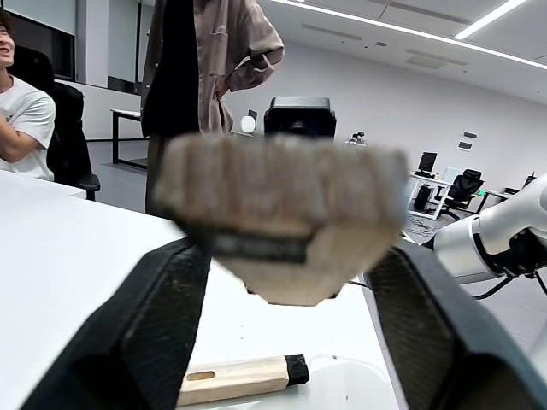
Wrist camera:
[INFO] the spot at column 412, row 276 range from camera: 6.5 cm
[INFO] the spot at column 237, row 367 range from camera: 31.0 cm
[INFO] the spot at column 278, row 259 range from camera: 6.6 cm
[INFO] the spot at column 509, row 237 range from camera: 25.0 cm
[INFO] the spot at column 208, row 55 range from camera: 87.4 cm
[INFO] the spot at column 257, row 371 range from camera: 31.1 cm
